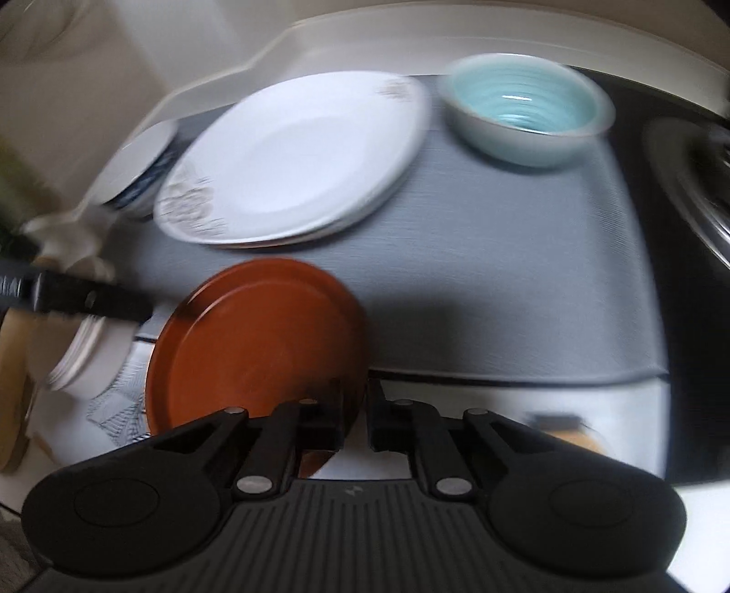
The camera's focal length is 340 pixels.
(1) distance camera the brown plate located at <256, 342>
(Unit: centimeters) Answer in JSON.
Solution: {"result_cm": 17.5}
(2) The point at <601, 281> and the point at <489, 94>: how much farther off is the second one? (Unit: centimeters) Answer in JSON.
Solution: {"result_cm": 6.0}
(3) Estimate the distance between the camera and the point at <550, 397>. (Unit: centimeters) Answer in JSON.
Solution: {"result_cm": 13.8}
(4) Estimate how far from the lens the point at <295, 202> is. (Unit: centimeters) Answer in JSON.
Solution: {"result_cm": 23.7}
